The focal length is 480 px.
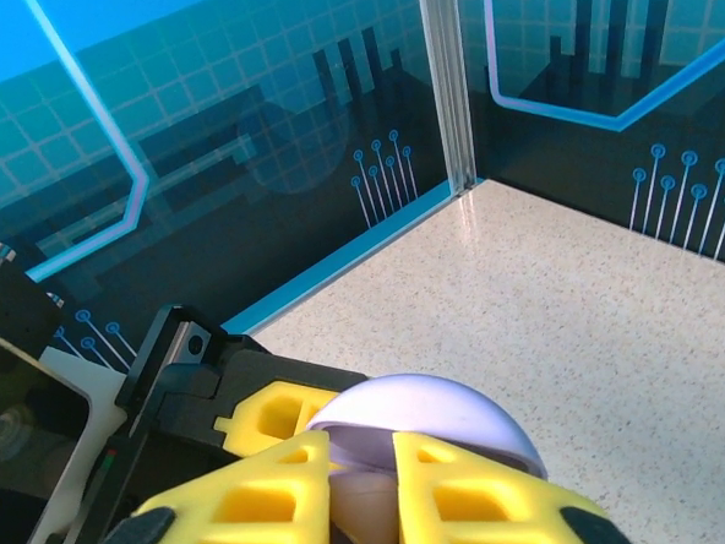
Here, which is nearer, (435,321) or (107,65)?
(107,65)

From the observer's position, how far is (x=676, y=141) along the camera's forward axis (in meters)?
0.568

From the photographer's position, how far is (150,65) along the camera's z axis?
0.557m

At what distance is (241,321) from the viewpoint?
75.1cm

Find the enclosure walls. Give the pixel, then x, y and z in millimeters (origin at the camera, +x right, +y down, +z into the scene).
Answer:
(208, 163), at (-207, -146, 644)

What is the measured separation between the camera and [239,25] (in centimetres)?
59.4

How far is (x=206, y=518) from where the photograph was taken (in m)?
0.062

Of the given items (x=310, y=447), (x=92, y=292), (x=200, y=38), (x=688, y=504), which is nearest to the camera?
(x=310, y=447)

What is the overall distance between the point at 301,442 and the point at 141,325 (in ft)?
2.216

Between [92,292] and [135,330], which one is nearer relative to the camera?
[92,292]

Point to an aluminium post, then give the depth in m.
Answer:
(447,90), 0.801 m

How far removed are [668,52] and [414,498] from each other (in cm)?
62.6

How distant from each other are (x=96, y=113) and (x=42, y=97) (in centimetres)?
5.3

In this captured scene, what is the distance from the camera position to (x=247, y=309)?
773 mm

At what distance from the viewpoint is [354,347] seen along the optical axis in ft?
2.097

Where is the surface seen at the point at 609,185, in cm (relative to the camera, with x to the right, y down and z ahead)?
(34.8, -12.2, 67.7)

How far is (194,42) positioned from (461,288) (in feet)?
1.522

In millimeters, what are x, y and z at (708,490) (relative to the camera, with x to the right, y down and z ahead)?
(299, 189, 412)

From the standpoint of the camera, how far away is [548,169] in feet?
2.470
